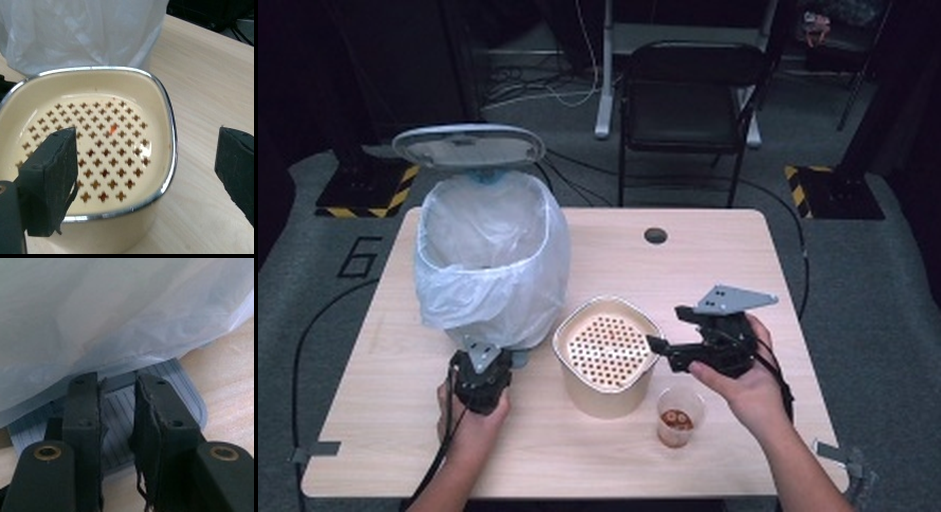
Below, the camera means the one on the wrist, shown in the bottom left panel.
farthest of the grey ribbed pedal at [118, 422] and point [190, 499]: grey ribbed pedal at [118, 422]
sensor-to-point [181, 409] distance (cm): 8
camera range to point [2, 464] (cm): 12
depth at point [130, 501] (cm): 12
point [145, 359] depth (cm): 11
